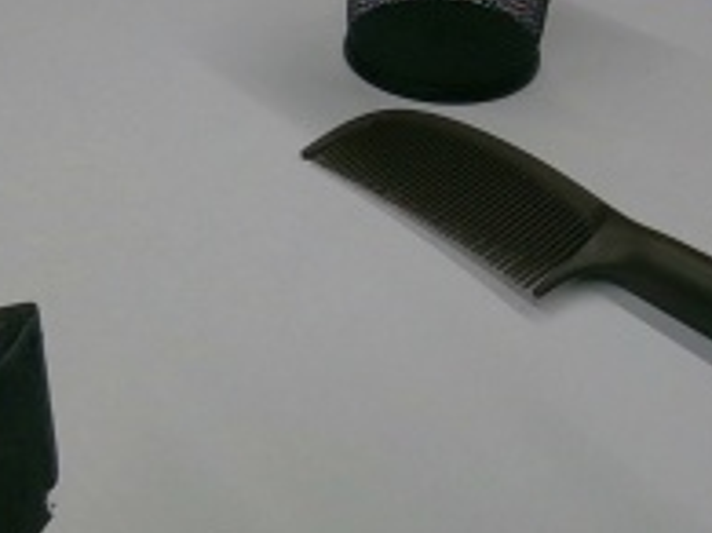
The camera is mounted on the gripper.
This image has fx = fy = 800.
The camera depth at the spot at (5, 341) is 7.6cm.
The camera depth at the spot at (531, 469) is 19.2cm.
The camera depth at the spot at (184, 293) is 23.2cm.
The camera depth at the spot at (144, 45) is 34.1cm.
The camera depth at the spot at (370, 439) is 19.6cm.
The camera depth at the spot at (191, 290) is 23.3cm.
Straight-line distance, the spot at (531, 469) to the spot at (5, 341): 14.5cm.
A straight line from the spot at (432, 436) to the spot at (370, 439) would be 1.6cm long.
